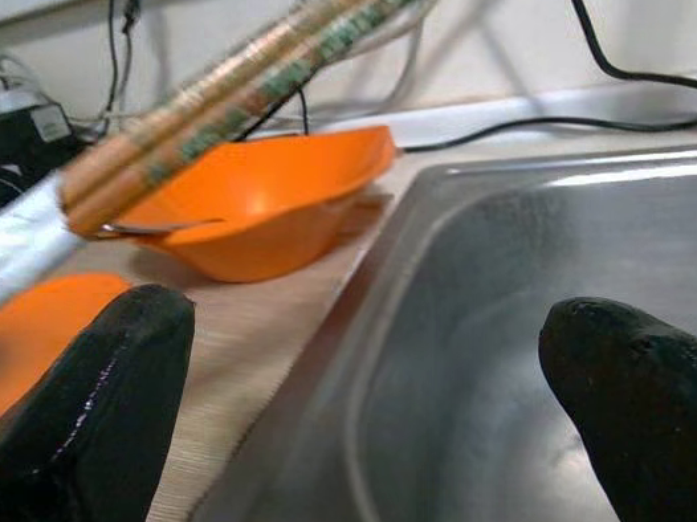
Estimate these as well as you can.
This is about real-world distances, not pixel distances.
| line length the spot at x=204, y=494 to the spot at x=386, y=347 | 10.7 centimeters |
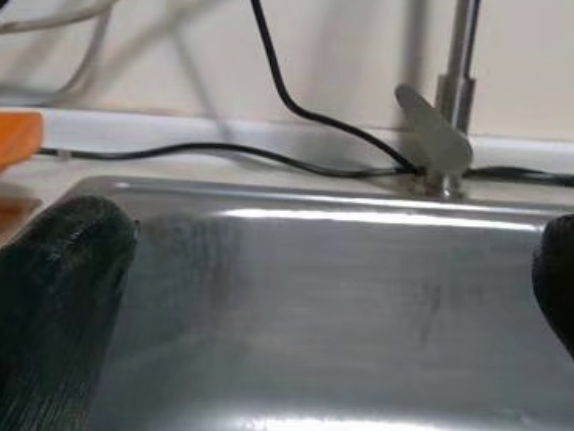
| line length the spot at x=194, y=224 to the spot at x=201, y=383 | 11.1 centimeters |
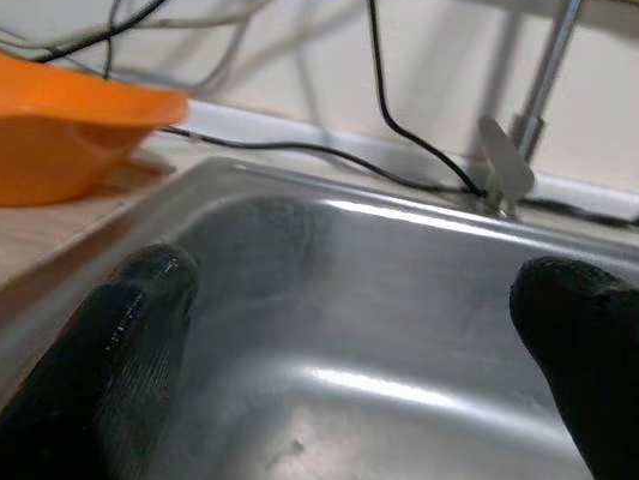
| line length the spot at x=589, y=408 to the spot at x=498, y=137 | 32.6 centimeters |
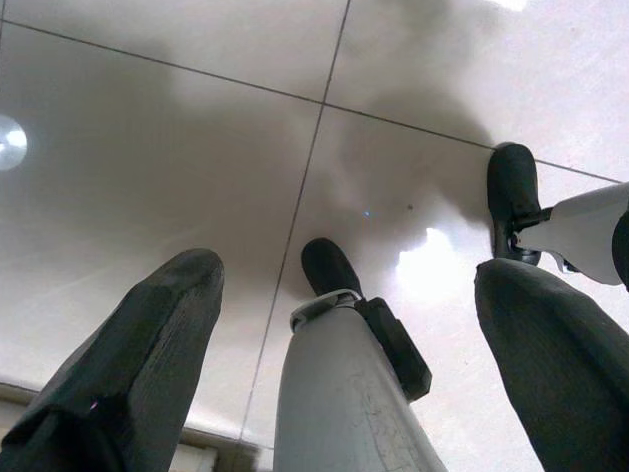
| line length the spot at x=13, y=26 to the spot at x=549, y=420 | 77.9 centimeters |
